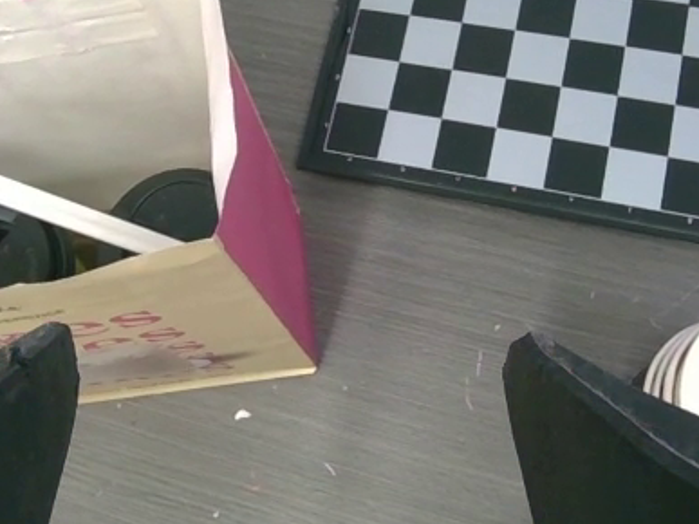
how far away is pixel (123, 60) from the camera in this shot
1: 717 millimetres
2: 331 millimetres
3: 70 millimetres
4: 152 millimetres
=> 2
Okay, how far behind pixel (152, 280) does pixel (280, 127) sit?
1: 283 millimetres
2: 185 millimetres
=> 1
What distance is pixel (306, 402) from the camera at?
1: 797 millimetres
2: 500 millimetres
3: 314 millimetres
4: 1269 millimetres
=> 2
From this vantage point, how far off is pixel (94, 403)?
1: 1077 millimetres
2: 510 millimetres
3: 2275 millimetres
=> 2
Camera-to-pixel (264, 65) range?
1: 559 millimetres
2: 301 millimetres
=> 1
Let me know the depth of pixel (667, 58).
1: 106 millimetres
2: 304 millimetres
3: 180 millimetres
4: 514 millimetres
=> 4
